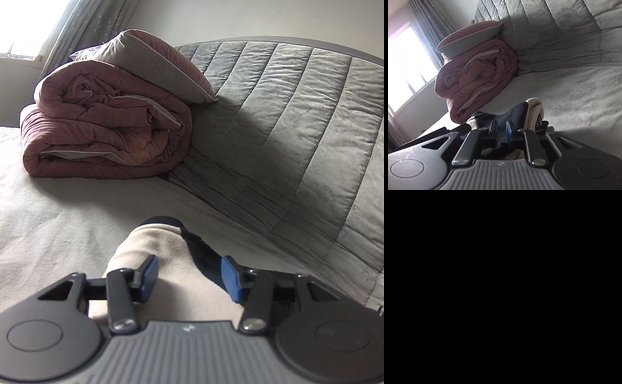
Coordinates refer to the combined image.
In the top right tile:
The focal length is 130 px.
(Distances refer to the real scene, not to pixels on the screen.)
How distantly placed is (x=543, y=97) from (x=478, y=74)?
45.3 cm

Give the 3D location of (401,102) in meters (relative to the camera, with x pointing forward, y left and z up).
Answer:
(2.039, 2.030, -0.169)

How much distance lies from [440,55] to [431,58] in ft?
1.119

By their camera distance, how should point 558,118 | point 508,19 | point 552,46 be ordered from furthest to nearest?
1. point 508,19
2. point 552,46
3. point 558,118

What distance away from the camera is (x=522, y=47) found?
25.68 inches

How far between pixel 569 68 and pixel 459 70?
0.565m

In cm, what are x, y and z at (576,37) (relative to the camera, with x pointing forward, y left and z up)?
(34.3, -22.5, 17.7)

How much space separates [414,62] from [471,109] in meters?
2.223

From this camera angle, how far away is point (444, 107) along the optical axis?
2.207m

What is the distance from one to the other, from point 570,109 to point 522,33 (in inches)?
18.04

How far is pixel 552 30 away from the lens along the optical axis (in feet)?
1.349

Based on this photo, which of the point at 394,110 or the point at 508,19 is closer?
the point at 508,19

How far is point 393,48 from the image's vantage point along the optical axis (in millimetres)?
1887

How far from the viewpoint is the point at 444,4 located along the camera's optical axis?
181.3 cm

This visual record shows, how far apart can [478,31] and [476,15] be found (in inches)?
21.34

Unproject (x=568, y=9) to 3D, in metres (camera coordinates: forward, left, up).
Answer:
(0.296, -0.188, 0.247)

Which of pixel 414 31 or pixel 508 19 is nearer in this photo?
pixel 508 19

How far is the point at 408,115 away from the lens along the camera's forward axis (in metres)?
1.986

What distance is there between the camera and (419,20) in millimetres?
1752

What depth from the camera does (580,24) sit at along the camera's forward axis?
299 millimetres

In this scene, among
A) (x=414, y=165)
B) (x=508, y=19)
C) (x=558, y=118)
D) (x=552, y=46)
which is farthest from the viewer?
(x=508, y=19)

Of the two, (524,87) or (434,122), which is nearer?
(524,87)

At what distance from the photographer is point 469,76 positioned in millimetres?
700
